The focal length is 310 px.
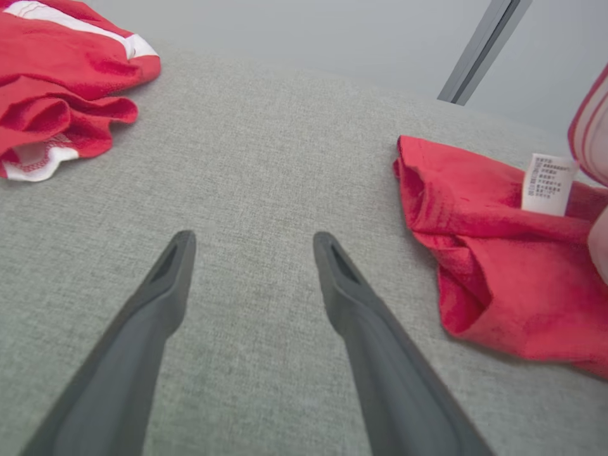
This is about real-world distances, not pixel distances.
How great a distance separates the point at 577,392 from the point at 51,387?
8.52 inches

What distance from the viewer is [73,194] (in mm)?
151

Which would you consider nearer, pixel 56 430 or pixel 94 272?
pixel 56 430

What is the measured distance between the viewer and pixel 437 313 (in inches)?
6.08

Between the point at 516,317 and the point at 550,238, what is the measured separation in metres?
0.055

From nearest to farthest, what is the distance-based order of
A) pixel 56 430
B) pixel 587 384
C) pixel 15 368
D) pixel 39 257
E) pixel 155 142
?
pixel 56 430 → pixel 15 368 → pixel 39 257 → pixel 587 384 → pixel 155 142

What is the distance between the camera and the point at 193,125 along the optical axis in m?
0.211

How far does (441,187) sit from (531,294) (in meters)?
0.060

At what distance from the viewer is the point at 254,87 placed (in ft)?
0.899

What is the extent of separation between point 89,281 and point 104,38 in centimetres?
20.4

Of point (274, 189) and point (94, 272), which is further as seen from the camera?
point (274, 189)

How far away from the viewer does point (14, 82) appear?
6.57 inches

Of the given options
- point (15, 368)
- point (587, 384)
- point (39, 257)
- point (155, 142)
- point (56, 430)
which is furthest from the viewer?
point (155, 142)

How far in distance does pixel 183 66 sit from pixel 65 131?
14.7cm

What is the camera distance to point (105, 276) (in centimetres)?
12.9

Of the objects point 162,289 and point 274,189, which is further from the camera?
point 274,189

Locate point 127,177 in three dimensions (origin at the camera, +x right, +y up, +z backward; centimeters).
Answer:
(-10.1, 2.9, -16.6)

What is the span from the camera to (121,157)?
17.5 cm

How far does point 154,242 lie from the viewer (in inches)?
5.69

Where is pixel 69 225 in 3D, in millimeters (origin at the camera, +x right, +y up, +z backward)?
(-115, 1, -139)

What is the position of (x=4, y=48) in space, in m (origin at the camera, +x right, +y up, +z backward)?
(-0.201, 0.122, -0.175)

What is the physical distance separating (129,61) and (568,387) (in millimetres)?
340

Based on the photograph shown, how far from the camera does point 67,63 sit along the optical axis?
188 millimetres
